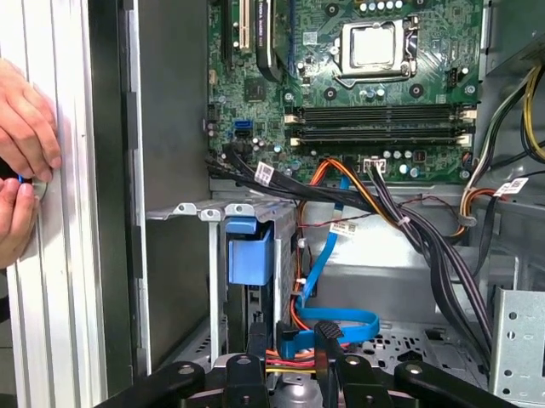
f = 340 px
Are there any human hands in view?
Yes, at the left edge.
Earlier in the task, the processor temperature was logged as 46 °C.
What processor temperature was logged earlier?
46 °C
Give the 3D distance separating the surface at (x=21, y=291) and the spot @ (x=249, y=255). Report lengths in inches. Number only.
16.2
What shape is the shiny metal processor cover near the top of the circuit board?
It is roughly square.
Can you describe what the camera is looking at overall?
The camera is looking into an open computer case with a green circuit board at the top and bundles of colored cables running below it. A person's hands are at the left beside a light-colored metal panel, and black gripper parts show at the bottom.
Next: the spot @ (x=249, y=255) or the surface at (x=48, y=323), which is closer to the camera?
spot @ (x=249, y=255)
